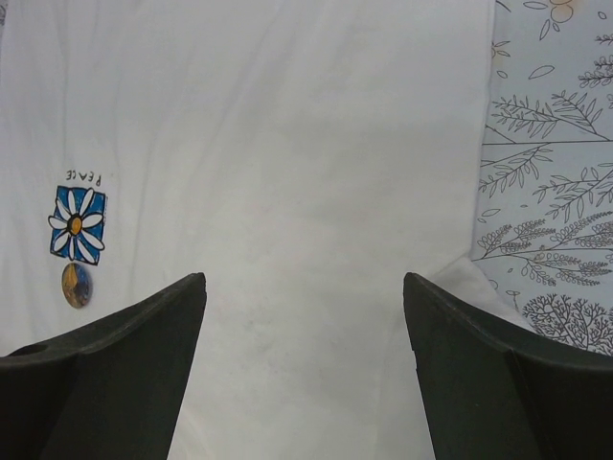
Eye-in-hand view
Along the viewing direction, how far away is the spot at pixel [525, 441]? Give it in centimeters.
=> Approx. 6.8 cm.
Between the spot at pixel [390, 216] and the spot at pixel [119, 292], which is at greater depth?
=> The spot at pixel [119, 292].
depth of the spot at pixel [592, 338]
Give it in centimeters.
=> Approx. 18.4 cm.
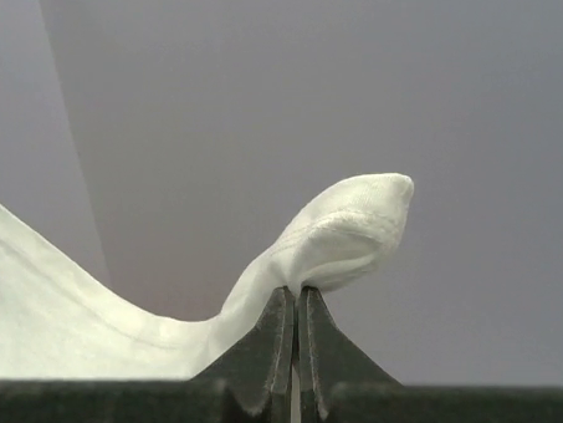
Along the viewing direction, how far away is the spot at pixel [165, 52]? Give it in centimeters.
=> Approx. 80.2 cm.
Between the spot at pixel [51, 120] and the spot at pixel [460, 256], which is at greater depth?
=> The spot at pixel [51, 120].
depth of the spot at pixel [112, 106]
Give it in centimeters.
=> Approx. 90.5 cm.
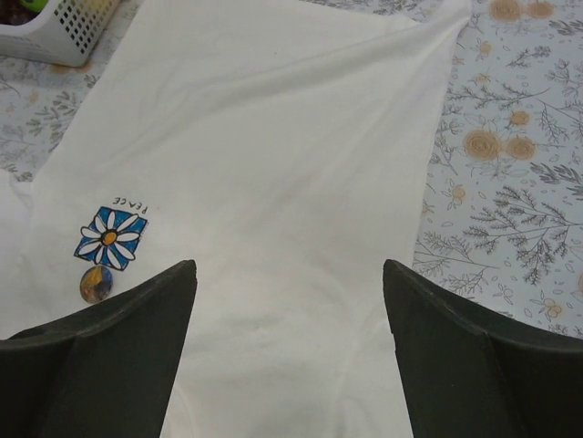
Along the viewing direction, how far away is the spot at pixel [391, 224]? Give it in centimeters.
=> Approx. 38.5 cm.
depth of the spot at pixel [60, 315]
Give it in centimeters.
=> Approx. 41.2 cm.
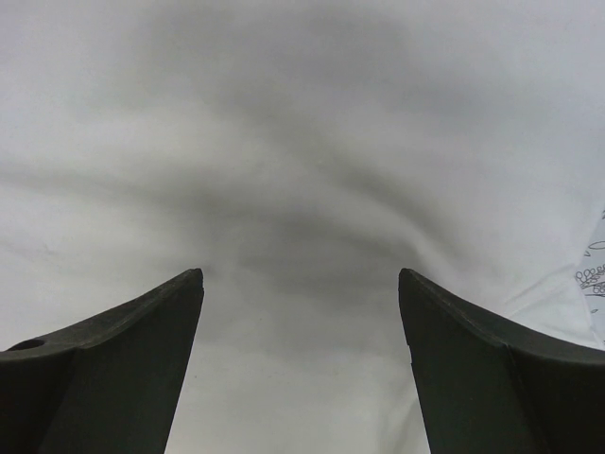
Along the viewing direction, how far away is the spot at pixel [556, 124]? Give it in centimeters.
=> Approx. 12.6 cm.
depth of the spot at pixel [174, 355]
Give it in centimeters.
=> Approx. 11.6 cm.
